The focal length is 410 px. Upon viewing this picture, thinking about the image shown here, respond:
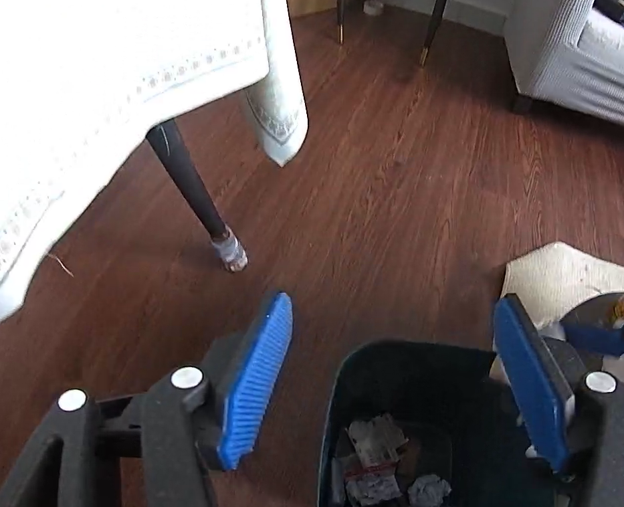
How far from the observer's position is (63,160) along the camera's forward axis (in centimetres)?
24.5

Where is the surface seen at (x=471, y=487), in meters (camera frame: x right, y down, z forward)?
(0.205, 0.344, 0.486)

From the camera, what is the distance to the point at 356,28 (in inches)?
53.05

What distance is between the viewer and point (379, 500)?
19.43 inches

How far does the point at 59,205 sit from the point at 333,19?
1.447m

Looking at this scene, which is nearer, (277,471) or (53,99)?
(53,99)

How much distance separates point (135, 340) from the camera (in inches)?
26.88

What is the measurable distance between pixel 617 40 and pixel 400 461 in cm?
109.6

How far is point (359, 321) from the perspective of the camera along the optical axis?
716 mm

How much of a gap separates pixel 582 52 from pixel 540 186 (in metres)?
0.383

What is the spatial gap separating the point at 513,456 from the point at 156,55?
53.2cm

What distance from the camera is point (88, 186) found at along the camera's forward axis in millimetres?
277

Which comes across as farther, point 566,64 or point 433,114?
point 433,114

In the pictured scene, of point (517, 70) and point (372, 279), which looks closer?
point (372, 279)

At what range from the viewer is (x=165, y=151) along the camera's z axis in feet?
1.642

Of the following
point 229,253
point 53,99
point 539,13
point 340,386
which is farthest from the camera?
point 539,13

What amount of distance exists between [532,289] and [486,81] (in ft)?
2.617

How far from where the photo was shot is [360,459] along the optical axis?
21.62 inches

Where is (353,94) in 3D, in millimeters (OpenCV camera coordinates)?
(109, -445, 1093)

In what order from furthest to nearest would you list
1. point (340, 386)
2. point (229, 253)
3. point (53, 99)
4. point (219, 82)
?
point (229, 253) > point (340, 386) > point (219, 82) > point (53, 99)

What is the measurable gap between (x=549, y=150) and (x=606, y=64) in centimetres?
30.3

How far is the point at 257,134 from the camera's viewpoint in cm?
50.0

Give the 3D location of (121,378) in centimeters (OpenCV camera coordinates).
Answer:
(-33.8, 22.3, 64.2)
